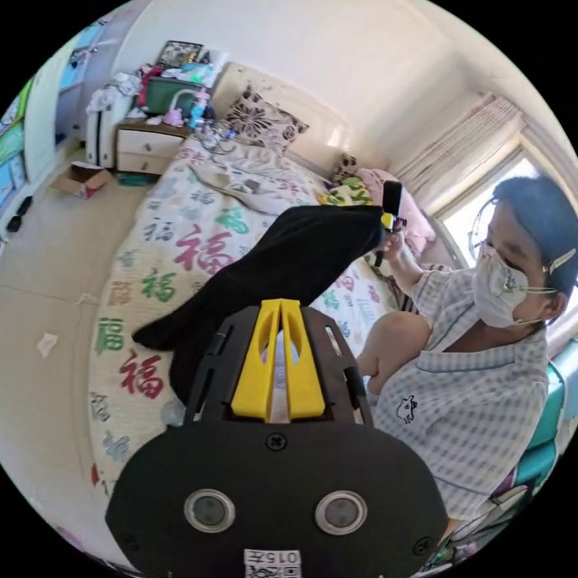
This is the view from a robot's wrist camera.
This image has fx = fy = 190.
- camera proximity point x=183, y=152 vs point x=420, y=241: Point x=183, y=152.
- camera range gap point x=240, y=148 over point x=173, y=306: 60.3 cm.
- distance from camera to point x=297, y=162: 164.3 cm.
